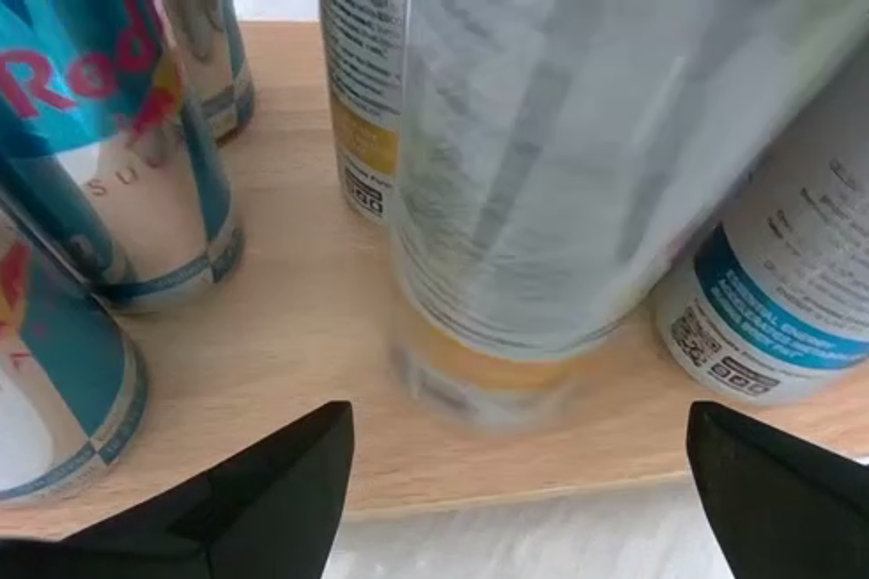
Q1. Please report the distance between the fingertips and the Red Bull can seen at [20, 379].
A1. 9.2 centimetres

